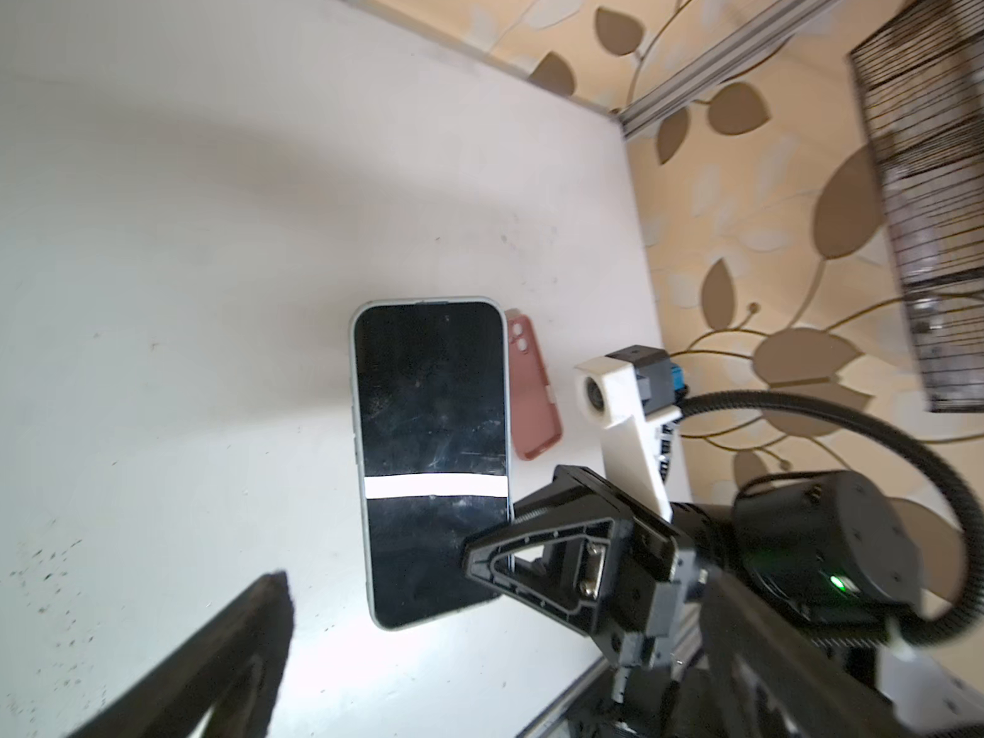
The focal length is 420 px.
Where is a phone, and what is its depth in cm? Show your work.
Pixel: (430, 348)
Edges: (427, 300), (440, 614)
Size in the image = √((440 - 427)² + (614 - 300)²) = 314 px
Actual size ≈ 15.0 cm
Depth = focal length · actual size / size in the image = 420 · 15.0 / 314 = 20.1 cm
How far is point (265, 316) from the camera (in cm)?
33.2
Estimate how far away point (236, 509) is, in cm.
30.1
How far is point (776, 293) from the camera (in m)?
0.64
